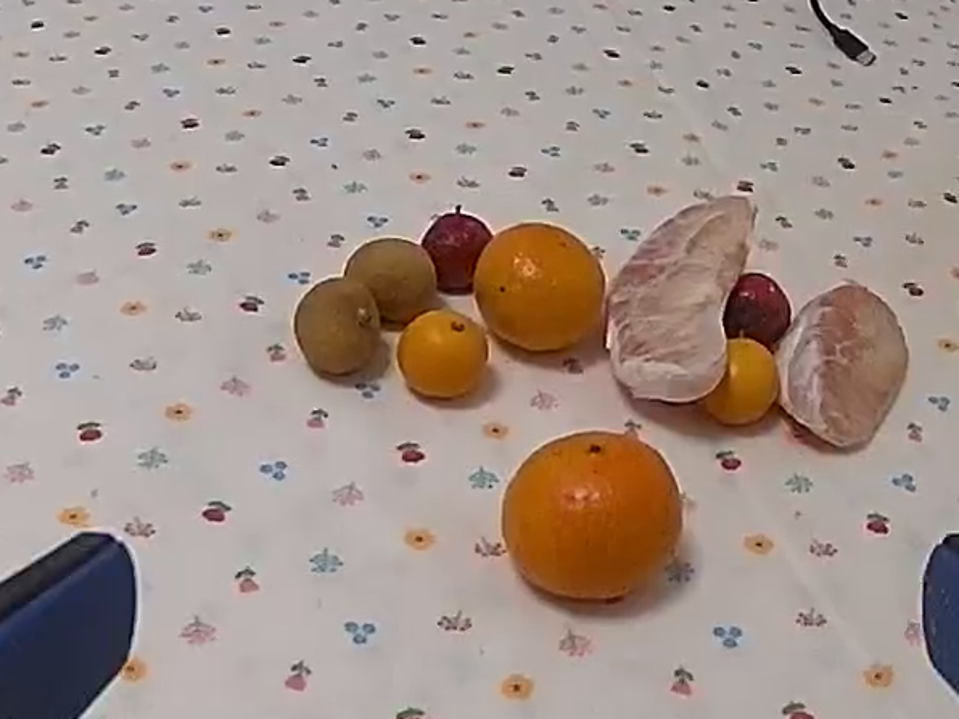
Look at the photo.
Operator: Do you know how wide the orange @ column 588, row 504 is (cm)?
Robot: 4.2 cm
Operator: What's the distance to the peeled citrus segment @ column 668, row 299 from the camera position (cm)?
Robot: 35.3 cm
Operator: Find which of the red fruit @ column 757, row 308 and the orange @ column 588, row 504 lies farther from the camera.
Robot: the red fruit
